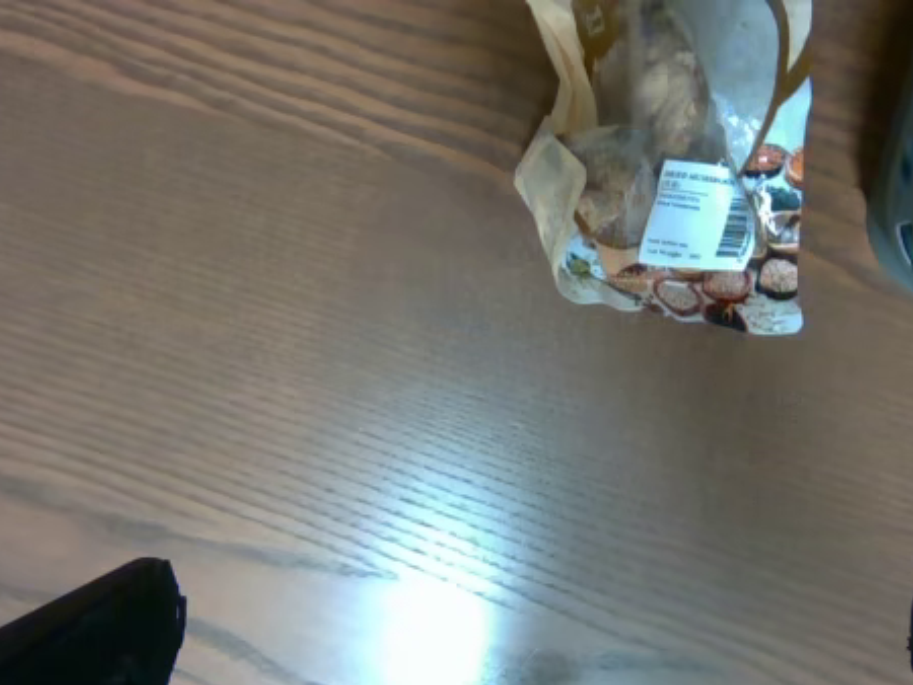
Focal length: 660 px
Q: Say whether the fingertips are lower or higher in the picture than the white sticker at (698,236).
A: Lower
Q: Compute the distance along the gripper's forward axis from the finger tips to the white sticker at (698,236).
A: 18.3 centimetres
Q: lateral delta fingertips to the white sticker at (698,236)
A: Right by 8.1 centimetres
